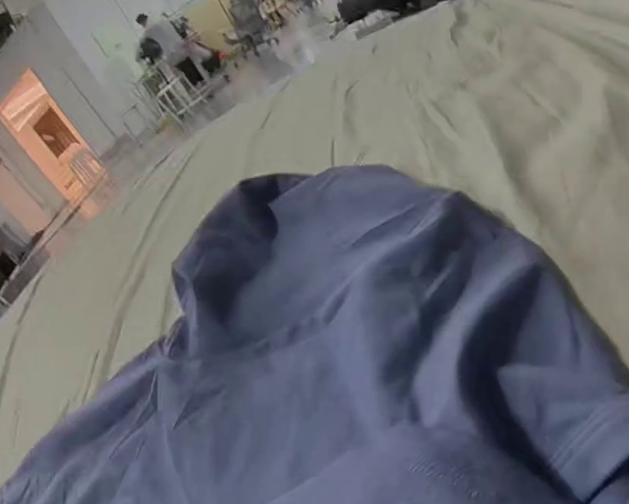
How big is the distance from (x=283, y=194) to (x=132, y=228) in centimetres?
38.4

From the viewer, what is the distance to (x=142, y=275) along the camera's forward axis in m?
0.44

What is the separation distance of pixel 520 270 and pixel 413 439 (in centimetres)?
8.3

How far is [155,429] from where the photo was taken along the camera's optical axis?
0.798 feet

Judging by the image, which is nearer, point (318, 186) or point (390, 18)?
point (318, 186)

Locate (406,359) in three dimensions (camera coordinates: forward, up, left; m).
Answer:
(0.160, -0.041, -0.034)

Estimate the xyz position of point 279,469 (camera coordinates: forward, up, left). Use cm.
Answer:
(17.1, -8.9, 1.9)

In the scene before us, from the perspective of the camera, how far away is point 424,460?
0.11 metres

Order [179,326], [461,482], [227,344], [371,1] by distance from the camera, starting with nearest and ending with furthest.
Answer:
[461,482] → [227,344] → [179,326] → [371,1]

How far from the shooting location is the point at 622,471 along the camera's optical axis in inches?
3.53

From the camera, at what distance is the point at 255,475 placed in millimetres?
177

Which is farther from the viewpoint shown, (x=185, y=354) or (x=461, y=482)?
(x=185, y=354)

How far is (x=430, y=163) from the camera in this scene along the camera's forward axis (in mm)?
284

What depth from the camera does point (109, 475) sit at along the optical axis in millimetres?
249

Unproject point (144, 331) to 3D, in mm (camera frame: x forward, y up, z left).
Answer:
(351, -55, 143)

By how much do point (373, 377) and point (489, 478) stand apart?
2.67 inches

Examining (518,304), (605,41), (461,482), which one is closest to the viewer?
(461,482)

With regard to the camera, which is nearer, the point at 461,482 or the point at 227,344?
the point at 461,482

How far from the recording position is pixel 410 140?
32.5 centimetres

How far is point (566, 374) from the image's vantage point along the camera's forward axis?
4.76 inches

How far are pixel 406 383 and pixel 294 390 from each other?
6.4 cm

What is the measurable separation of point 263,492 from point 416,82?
38.8 centimetres

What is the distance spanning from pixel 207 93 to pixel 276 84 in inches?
198.12
